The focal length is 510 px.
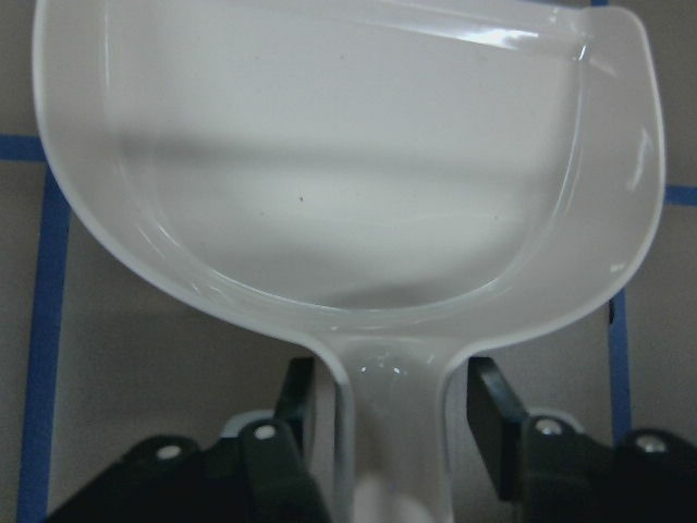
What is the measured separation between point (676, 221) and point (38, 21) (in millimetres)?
285

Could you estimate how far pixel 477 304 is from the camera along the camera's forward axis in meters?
0.21

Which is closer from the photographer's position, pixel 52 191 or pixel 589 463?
pixel 589 463

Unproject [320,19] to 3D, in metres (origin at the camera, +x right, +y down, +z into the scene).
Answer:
(-0.016, -0.106, 0.224)

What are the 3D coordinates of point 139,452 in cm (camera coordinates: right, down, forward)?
(-4.0, 3.6, 9.4)

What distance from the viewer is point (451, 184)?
0.23m

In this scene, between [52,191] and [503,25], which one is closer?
[52,191]

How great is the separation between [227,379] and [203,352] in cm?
1.4

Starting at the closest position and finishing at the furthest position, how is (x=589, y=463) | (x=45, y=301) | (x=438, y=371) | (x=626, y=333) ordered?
(x=589, y=463), (x=438, y=371), (x=45, y=301), (x=626, y=333)

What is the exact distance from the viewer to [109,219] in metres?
0.17

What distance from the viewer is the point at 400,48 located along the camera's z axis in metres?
0.23

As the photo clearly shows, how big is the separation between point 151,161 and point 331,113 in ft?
0.25

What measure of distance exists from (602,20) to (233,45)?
0.578 feet

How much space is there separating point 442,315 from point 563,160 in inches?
3.93

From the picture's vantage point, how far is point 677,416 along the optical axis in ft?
0.79

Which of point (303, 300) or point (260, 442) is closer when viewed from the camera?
point (260, 442)

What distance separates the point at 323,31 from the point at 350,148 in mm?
54

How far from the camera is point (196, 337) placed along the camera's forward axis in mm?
199

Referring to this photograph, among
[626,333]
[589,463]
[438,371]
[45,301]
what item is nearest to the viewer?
[589,463]

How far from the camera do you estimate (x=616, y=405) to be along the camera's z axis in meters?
0.23

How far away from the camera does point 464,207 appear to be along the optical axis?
225 millimetres

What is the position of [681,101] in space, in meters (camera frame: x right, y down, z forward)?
(0.167, -0.082, 0.262)

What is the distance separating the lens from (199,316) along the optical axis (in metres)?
0.20
